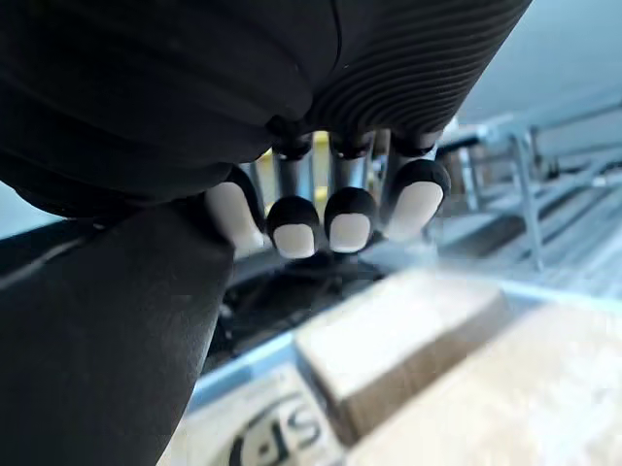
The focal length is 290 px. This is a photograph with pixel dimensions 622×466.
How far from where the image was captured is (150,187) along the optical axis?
63 millimetres

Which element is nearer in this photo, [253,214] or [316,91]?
[316,91]

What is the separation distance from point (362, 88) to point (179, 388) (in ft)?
0.302

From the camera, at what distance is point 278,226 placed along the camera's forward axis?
10.6 centimetres

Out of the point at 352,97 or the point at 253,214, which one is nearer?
the point at 352,97

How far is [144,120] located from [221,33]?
1.9 cm

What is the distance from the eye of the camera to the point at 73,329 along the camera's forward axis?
0.062 m

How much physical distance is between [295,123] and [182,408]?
89mm

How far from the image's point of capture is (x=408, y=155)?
9.7 cm

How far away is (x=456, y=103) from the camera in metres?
0.075

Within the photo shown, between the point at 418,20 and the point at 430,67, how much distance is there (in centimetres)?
1.2

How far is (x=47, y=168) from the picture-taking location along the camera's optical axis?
0.058 m

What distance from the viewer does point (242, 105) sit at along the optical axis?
0.054 m

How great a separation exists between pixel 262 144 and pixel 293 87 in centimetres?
1.5

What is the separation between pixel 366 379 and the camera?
26.4 centimetres

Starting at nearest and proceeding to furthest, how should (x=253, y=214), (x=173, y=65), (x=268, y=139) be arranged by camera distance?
(x=173, y=65) < (x=268, y=139) < (x=253, y=214)

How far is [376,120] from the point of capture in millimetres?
81

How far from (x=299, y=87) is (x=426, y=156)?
0.181 feet

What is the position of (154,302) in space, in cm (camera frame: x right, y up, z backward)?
(-3.9, -1.5, -7.6)

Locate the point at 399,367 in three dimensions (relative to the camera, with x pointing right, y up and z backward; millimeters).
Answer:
(86, -110, -266)

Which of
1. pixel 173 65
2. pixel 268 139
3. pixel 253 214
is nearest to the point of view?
pixel 173 65

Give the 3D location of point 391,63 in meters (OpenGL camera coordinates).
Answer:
(0.019, 0.039, -0.063)

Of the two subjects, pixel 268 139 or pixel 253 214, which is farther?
pixel 253 214
